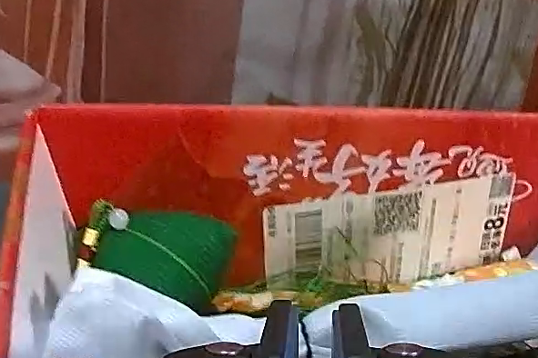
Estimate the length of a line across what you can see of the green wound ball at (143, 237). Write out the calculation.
True size ≈ 5.9 cm
Edge pixels: (91, 215), (225, 272)
Size in the image = √((225 − 91)² + (272 − 215)²) = 146 px
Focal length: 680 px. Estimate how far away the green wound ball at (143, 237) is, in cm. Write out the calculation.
Depth = focal length × true size / size in the image = 680 × 5.9 / 146 = 27.5 cm
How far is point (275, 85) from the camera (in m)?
0.621
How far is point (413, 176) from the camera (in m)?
0.329
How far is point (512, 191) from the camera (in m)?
0.351
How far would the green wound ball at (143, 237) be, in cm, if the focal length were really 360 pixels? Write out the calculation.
Depth = focal length × true size / size in the image = 360 × 5.9 / 146 = 14.5 cm
